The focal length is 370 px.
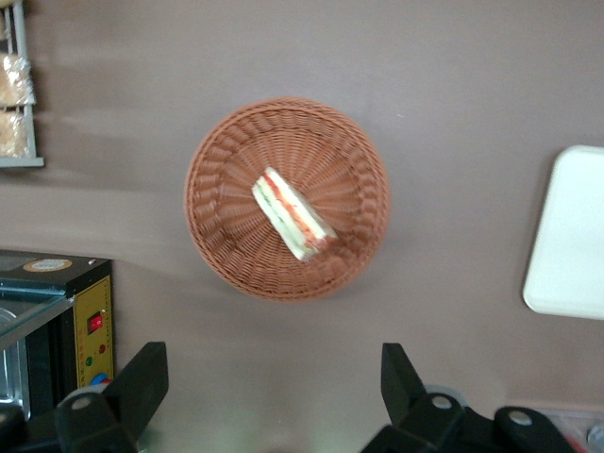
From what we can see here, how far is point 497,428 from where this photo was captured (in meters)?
0.096

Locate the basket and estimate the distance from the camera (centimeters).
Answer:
(222, 236), 57.1 centimeters

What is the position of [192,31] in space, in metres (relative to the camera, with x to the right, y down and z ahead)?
(-0.162, -0.290, 0.528)

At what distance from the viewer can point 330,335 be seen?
0.623 m

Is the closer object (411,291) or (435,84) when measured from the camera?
(435,84)

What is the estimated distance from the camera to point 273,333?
624mm

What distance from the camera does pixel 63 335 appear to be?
0.489m

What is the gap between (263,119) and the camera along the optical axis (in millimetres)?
518

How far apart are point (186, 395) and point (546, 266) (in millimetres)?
651

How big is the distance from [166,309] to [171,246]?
0.110m

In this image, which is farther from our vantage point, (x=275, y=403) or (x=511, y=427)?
(x=275, y=403)

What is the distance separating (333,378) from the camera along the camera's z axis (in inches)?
25.17

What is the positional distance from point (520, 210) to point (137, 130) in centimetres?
60.9

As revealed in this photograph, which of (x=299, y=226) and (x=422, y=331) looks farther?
(x=422, y=331)

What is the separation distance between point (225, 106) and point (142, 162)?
0.158 metres

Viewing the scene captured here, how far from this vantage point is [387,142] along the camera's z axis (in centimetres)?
55.5

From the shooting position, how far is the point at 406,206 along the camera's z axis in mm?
575

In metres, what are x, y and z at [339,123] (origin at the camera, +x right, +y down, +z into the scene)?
(0.047, -0.147, 0.496)
